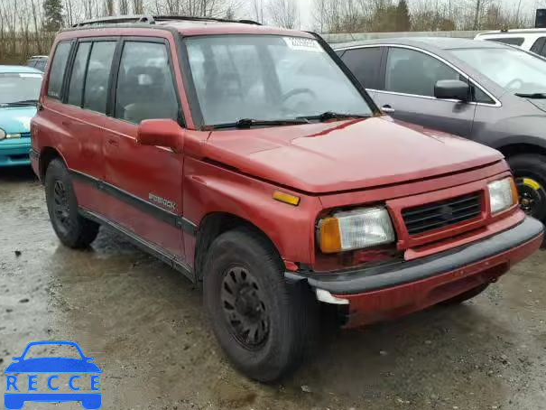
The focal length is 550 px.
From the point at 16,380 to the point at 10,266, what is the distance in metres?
1.83

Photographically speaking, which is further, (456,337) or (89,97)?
(89,97)

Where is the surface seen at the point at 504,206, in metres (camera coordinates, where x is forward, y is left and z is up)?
(3.08, -1.31, -0.01)

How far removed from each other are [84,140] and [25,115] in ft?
14.0

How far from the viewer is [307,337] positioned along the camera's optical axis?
2663mm

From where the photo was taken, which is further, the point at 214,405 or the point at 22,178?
the point at 22,178

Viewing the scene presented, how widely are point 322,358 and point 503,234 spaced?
123cm

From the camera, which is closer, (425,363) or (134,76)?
(425,363)

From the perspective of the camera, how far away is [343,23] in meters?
28.4

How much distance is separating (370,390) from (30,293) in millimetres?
2640

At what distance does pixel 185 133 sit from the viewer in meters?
3.17

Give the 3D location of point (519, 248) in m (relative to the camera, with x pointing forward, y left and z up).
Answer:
(2.92, -1.32, -0.24)

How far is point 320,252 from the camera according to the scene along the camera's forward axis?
2.48 meters

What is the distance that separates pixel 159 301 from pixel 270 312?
1535mm

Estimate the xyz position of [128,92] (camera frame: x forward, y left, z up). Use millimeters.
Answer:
(3856, 1016, 791)

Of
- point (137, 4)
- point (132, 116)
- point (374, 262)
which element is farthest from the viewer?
point (137, 4)

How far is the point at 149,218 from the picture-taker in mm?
3640

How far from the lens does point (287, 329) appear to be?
2612 mm

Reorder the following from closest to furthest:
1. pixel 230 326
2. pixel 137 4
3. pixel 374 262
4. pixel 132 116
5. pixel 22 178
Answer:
1. pixel 374 262
2. pixel 230 326
3. pixel 132 116
4. pixel 22 178
5. pixel 137 4

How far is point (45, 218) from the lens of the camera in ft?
19.7

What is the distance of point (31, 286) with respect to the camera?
4.23 meters

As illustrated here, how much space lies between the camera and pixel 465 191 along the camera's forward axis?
2.80 meters

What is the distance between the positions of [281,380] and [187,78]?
5.99 ft
